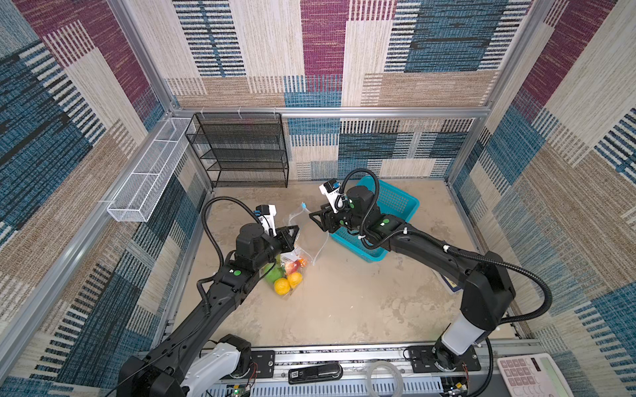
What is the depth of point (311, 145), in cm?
111.3
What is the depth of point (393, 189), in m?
1.057
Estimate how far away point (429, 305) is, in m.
0.858
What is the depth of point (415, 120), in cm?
102.9
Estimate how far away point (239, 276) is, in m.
0.566
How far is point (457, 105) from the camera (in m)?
0.968
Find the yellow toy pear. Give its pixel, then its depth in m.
(282, 285), 0.853 m
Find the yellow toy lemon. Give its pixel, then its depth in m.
(295, 279), 0.877 m
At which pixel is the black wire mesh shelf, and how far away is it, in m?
(239, 150), 1.124 m
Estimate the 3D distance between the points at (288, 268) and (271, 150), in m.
0.556
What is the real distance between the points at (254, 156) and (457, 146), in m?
0.913
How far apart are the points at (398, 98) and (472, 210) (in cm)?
58.6
